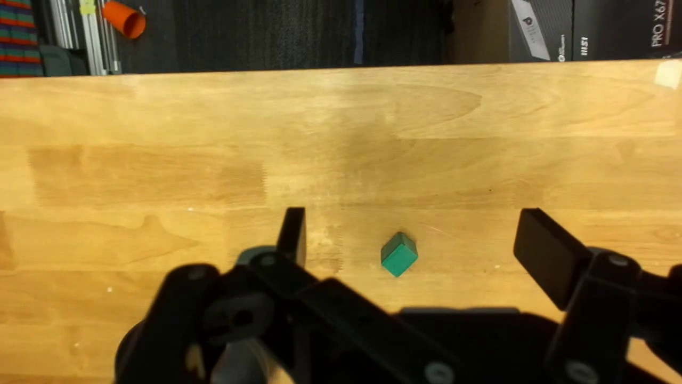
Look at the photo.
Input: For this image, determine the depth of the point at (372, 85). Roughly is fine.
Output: The distance between the lens and the point at (372, 85) is 398 mm.
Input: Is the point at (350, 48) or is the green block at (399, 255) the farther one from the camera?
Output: Of the pair the point at (350, 48) and the green block at (399, 255), the one farther out is the point at (350, 48).
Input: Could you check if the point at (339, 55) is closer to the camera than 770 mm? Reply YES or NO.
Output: NO.
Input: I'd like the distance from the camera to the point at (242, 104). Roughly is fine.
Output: The estimated depth of the point at (242, 104) from the camera is 415 mm.
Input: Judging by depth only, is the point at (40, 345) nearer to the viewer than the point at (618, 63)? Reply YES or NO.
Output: NO.
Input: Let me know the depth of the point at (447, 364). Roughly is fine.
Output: Seen from the camera, the point at (447, 364) lies at a depth of 69 mm.
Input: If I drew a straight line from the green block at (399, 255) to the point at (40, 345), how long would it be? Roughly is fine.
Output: In the real scene, the green block at (399, 255) and the point at (40, 345) are separated by 484 mm, point to point.
